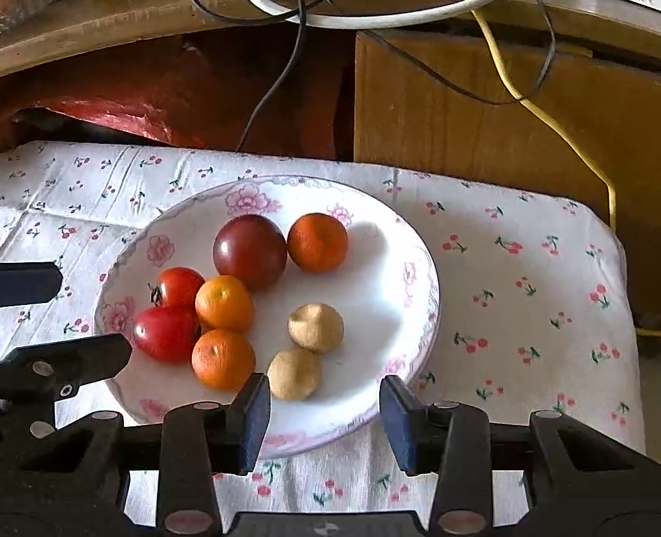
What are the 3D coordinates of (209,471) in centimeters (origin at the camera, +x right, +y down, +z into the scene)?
(-2.0, 3.4, 7.0)

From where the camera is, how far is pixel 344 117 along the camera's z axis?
0.437m

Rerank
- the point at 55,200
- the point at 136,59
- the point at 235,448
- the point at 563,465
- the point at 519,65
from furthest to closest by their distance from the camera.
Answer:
the point at 136,59 → the point at 55,200 → the point at 519,65 → the point at 235,448 → the point at 563,465

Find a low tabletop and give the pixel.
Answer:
(547,282)

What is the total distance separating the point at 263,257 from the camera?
24.8 centimetres

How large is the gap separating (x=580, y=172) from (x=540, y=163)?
0.032 meters

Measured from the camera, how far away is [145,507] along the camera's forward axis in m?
0.189

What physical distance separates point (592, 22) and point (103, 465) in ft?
1.058

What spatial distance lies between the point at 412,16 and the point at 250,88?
21.3 centimetres

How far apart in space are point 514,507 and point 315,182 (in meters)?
0.215

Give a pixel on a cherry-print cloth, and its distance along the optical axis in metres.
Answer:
(31, 199), 0.342 metres

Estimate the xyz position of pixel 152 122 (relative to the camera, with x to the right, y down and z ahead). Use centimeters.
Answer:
(-14.6, -12.0, 35.2)

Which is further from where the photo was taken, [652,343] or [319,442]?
[652,343]

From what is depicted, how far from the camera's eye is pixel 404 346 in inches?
8.55

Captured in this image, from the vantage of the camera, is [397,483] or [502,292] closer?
[397,483]

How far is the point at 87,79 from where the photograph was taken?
1.236 feet

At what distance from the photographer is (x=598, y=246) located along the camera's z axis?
0.272 metres

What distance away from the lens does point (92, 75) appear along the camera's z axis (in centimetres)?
37.9

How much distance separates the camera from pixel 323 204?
28.7 centimetres
